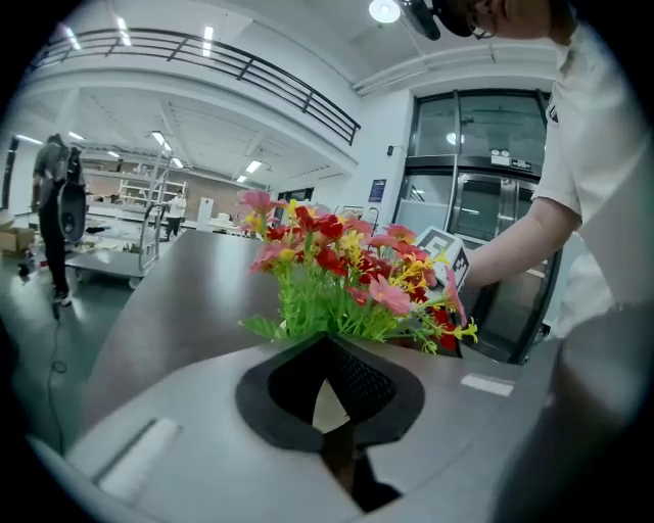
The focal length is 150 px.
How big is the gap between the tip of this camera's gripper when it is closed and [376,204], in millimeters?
2975

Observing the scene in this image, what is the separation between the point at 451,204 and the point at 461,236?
1.705 feet

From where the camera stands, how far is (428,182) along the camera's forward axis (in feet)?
7.730

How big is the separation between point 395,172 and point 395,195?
43.6 cm

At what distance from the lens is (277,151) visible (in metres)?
3.363

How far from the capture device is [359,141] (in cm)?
313.7

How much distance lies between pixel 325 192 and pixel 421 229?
258.4cm

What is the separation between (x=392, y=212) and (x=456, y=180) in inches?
48.85

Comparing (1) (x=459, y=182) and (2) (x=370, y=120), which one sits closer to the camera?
(1) (x=459, y=182)

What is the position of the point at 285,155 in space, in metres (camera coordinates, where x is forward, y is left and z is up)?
(3.511, 1.073, 2.690)

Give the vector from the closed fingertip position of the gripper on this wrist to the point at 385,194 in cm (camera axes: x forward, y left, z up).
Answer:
(248.7, -106.6, 122.9)

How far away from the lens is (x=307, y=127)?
7.228ft

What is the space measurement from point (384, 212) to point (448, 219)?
1059mm

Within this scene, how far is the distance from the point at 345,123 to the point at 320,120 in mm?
772

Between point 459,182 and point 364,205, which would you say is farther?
point 364,205

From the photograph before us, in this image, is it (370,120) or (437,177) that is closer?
(437,177)

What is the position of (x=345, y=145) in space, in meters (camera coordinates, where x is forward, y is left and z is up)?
(2.809, -0.401, 2.391)

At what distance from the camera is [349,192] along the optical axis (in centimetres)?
324.6

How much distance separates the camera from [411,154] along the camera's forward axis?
2.569m

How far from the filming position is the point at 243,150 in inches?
130.59

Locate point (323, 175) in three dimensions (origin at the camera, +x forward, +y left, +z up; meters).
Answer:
(3.947, 0.094, 2.313)

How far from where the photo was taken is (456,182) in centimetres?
191.2

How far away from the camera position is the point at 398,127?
239.8 cm
